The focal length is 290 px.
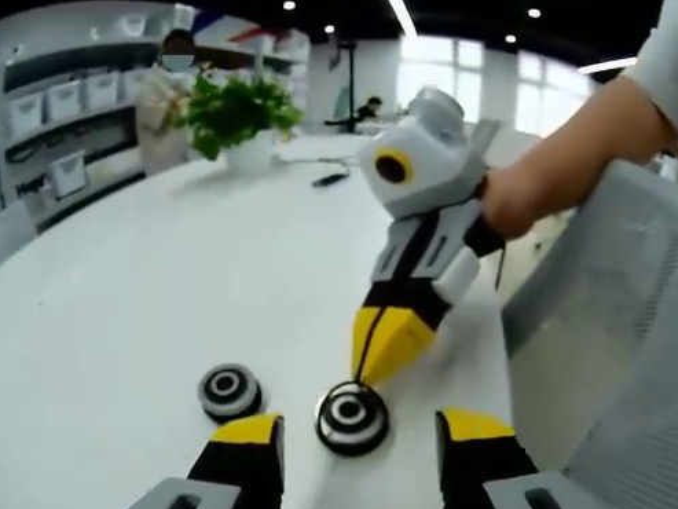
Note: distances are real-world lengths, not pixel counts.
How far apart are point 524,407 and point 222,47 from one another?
11.440 feet

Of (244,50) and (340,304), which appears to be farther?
(244,50)

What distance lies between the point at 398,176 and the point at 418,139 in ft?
0.103

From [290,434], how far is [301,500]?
0.046 metres

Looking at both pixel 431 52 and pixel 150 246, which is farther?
pixel 431 52

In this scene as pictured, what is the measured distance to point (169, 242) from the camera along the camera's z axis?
0.420 metres

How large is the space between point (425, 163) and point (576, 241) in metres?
0.159

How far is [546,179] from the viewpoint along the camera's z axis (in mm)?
195

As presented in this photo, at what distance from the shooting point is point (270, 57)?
3.162 meters

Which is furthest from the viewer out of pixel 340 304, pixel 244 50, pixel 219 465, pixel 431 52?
pixel 431 52

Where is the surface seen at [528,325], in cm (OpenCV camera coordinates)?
(18.4, 6.6, 23.5)

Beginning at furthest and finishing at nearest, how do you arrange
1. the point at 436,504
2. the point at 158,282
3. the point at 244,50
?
the point at 244,50 > the point at 158,282 > the point at 436,504

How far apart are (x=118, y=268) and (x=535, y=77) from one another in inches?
233.25

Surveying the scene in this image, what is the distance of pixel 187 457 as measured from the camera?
13.5 centimetres

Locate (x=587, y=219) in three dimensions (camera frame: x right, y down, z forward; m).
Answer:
(0.212, -0.036, 0.183)

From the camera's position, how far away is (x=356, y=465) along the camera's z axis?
13.7 cm

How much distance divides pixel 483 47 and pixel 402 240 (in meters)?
5.691

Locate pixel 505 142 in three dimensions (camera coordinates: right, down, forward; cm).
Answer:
(287.3, -204.9, 429.1)

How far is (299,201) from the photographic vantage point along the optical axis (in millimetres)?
557

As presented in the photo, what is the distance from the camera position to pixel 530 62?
354.0 cm

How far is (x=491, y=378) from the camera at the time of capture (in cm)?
18.7

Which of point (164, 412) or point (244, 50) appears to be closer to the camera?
point (164, 412)

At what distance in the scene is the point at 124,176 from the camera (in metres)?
1.919
